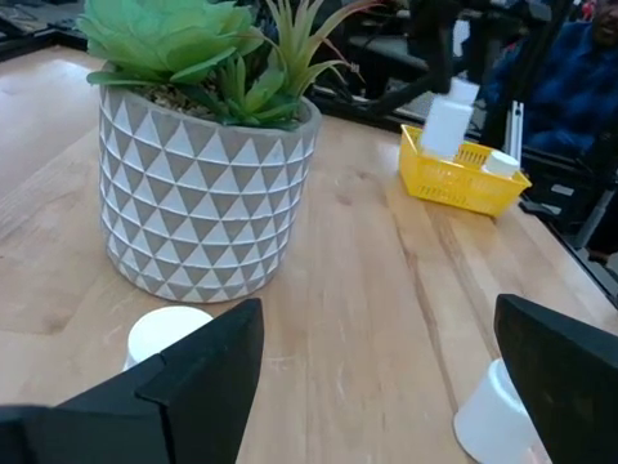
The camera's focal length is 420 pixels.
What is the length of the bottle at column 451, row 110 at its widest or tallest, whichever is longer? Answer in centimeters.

roughly 7.4 centimeters

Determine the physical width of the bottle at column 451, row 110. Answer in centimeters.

roughly 4.0 centimeters

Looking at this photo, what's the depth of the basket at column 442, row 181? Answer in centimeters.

roughly 50.0 centimeters

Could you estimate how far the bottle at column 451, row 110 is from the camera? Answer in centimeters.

roughly 38.5 centimeters

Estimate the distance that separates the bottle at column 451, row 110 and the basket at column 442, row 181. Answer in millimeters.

roughly 127 millimeters

